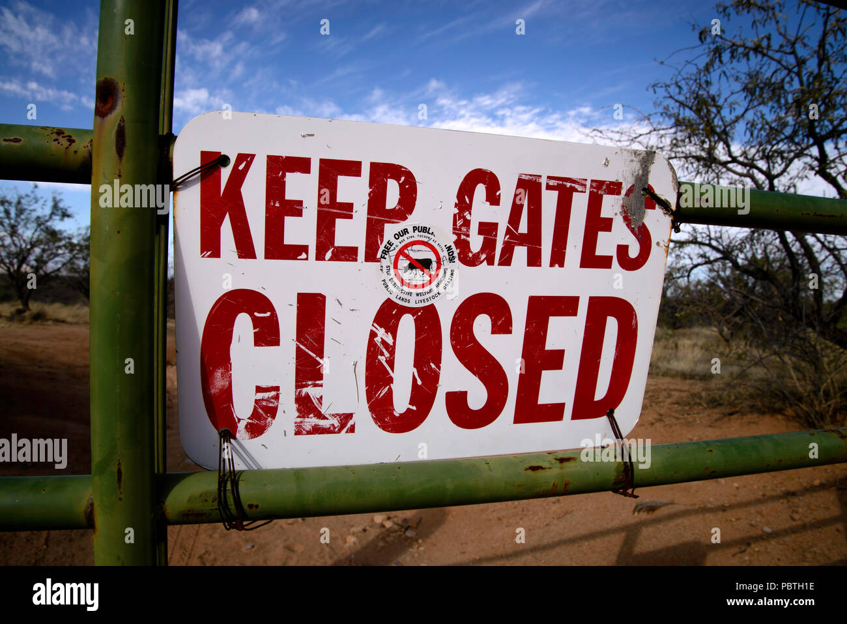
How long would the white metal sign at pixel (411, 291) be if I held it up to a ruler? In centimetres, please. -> 44.0 centimeters
